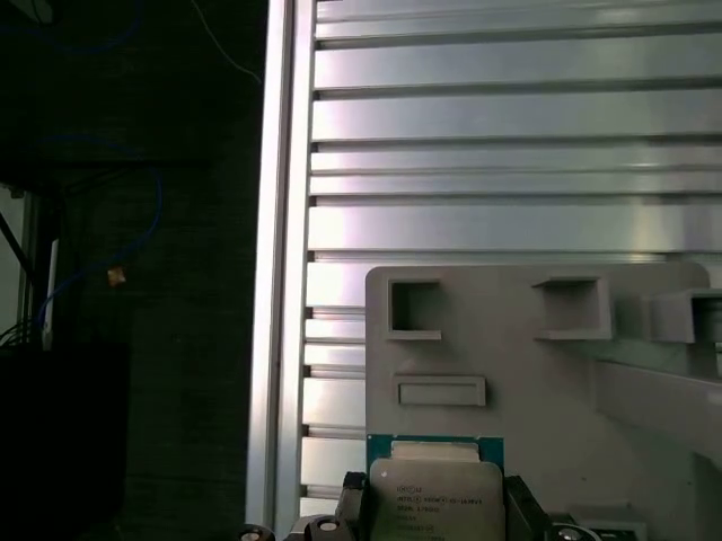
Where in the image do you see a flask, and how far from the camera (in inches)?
The camera can't see the flask from here.

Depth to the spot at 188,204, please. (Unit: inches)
50.6 inches.

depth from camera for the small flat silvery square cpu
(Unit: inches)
5.7 inches.

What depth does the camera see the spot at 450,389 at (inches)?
11.4 inches.

